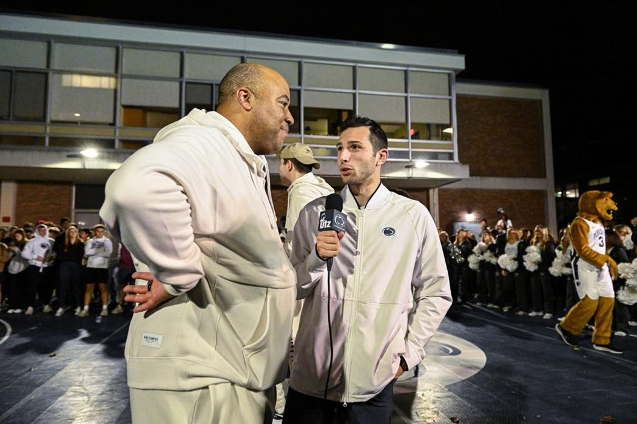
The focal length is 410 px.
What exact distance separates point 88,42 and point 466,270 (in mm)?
15261

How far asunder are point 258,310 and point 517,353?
5.74 metres

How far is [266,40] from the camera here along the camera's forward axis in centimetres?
1595

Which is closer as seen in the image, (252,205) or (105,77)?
(252,205)

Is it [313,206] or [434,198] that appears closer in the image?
[313,206]

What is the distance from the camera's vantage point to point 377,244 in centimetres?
202

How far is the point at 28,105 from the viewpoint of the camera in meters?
14.5

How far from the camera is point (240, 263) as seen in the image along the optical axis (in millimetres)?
1215

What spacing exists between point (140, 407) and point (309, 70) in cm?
1685

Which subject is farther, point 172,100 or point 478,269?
point 172,100

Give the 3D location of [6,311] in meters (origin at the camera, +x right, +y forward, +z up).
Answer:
(-6.94, 9.02, -2.21)

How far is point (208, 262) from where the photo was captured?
120cm

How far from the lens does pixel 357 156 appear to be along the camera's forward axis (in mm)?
2150

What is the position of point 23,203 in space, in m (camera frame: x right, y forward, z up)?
(-11.14, 15.32, 0.32)

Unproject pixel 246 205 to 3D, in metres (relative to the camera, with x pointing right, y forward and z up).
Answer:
(-0.22, 1.22, 0.02)

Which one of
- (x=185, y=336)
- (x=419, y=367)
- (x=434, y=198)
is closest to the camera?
(x=185, y=336)

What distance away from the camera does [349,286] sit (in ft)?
6.50

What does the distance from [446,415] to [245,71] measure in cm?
353

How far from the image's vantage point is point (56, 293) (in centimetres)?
1031

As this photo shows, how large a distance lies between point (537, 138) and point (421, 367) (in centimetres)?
1921

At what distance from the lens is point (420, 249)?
83.4 inches

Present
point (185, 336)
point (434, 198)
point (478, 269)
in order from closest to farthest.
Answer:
1. point (185, 336)
2. point (478, 269)
3. point (434, 198)

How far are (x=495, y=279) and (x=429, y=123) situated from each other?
936cm
